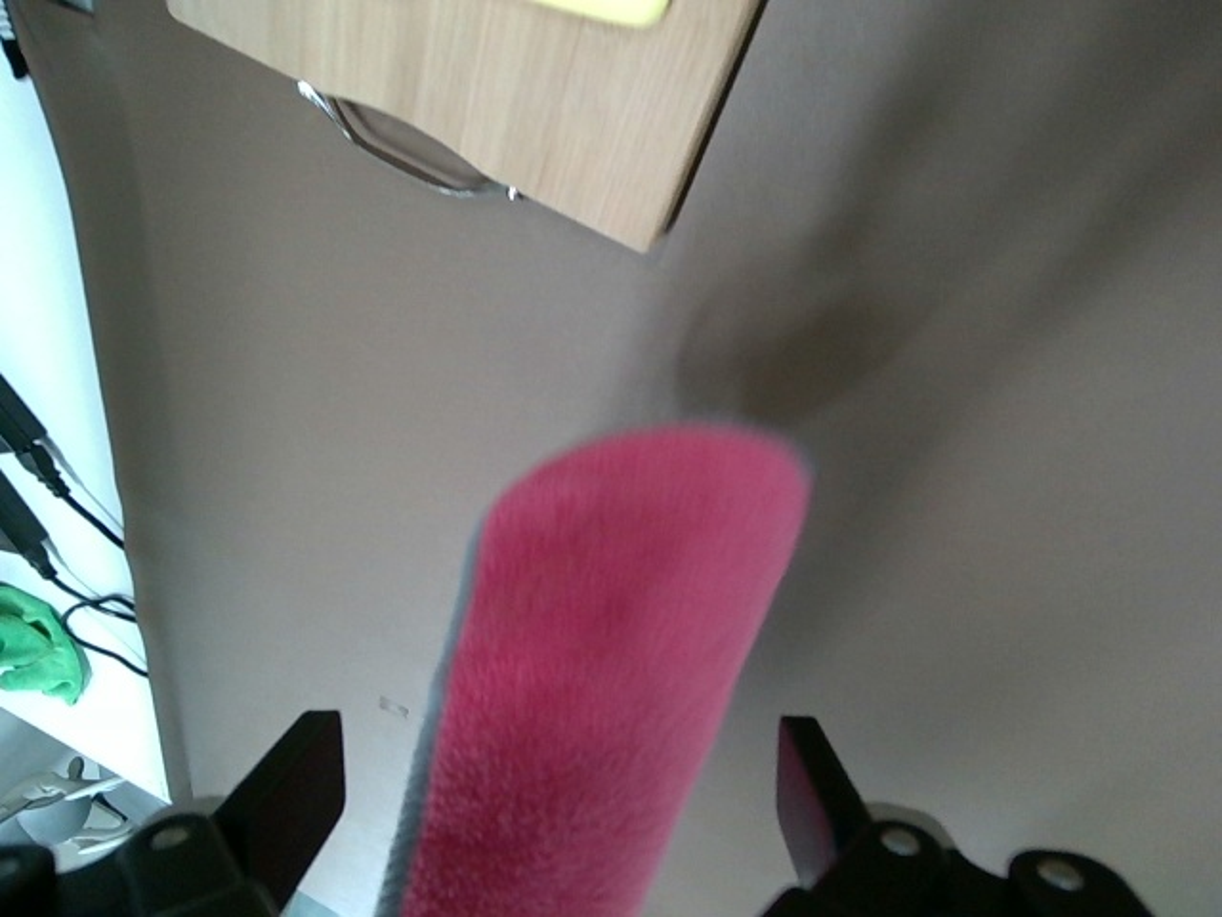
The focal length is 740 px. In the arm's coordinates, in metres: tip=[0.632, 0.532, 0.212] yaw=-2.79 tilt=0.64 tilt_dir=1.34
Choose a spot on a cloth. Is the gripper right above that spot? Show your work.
Cloth: at (611, 650)
Where the gripper would land: (625, 614)
Offset right in the image: about 0.000 m
Offset up in the image: about -0.004 m
Image right, in the arm's axes = (cos(yaw), sin(yaw)) = (cos(-2.79), sin(-2.79)) = (-0.939, -0.344)
Image up, in the arm's axes = (-sin(yaw), cos(yaw)) = (0.344, -0.939)
Move = offset right * image right + offset up * image up = 0.000 * (-0.939, -0.344) + (-0.004) * (0.344, -0.939) = (-0.001, 0.004) m
Target = tip + move = (0.632, 0.532) + (-0.001, 0.004) = (0.631, 0.536) m
Distance to move = sqrt((-0.001)^2 + 0.004^2) = 0.004 m
Lined up (within 0.02 m)? 0.004 < 0.02, so yes
